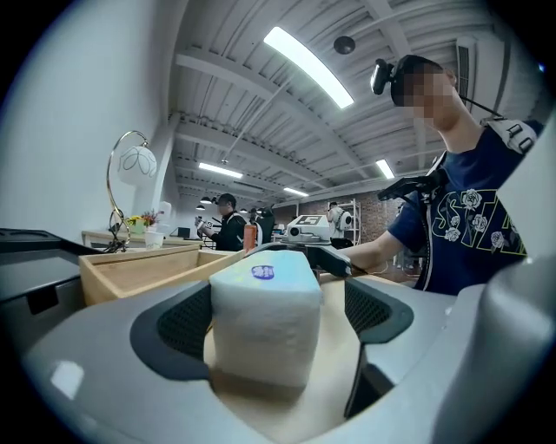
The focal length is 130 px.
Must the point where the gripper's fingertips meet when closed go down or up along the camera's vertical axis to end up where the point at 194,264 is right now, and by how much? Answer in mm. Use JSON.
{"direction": "down", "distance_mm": 38}

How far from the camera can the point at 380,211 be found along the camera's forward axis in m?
3.53

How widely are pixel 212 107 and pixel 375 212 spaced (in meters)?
4.92

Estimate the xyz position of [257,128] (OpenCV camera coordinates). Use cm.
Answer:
(-42.5, -181.9, 226.5)

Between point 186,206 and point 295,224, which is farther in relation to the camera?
point 186,206

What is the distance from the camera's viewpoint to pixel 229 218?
1.37 meters

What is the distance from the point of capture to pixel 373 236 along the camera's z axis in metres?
3.59

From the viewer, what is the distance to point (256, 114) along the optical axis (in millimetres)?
1632

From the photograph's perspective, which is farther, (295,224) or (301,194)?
(301,194)

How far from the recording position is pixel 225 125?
82.52 inches

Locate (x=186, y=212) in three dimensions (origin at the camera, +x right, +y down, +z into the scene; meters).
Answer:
(-3.494, -0.286, 4.341)

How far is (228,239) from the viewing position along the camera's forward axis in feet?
4.17

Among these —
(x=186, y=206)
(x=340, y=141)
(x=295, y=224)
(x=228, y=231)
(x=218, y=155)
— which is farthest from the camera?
(x=186, y=206)

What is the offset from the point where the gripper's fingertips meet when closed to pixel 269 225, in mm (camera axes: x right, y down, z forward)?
(-121, 2, 1462)

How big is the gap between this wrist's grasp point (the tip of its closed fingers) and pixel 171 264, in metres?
0.20

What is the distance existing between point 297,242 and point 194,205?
214.08 inches

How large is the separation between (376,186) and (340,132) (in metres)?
2.52

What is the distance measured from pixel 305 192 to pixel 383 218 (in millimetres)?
2848

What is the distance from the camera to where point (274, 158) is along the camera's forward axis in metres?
3.09

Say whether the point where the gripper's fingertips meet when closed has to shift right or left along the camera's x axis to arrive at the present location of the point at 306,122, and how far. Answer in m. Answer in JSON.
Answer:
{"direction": "right", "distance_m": 0.444}

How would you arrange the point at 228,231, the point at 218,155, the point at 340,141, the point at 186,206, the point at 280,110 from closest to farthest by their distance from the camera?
the point at 228,231
the point at 280,110
the point at 340,141
the point at 218,155
the point at 186,206

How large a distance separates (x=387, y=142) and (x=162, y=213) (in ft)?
16.07

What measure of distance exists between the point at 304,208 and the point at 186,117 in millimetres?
4378

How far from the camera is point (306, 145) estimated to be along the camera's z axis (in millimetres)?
2730

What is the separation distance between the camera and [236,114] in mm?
1849

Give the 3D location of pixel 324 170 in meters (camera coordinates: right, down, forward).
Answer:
(1.421, -1.575, 3.841)

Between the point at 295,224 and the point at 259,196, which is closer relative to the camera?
the point at 295,224
